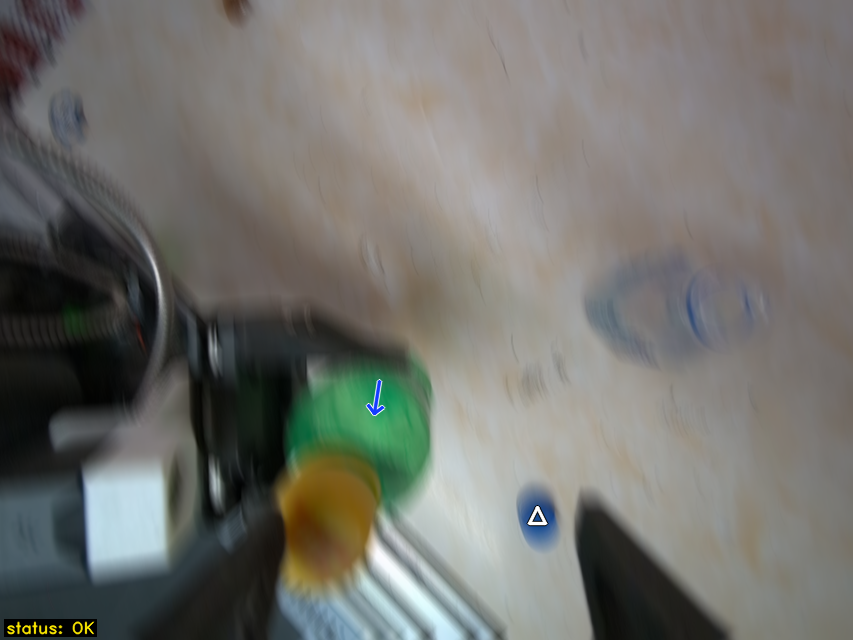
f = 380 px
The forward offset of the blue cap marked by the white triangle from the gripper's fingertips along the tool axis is 16.2 centimetres.
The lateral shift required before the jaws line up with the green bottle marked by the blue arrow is 2.4 centimetres left.
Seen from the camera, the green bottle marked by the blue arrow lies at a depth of 15.4 centimetres.
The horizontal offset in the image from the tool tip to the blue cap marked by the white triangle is 9.0 centimetres right.
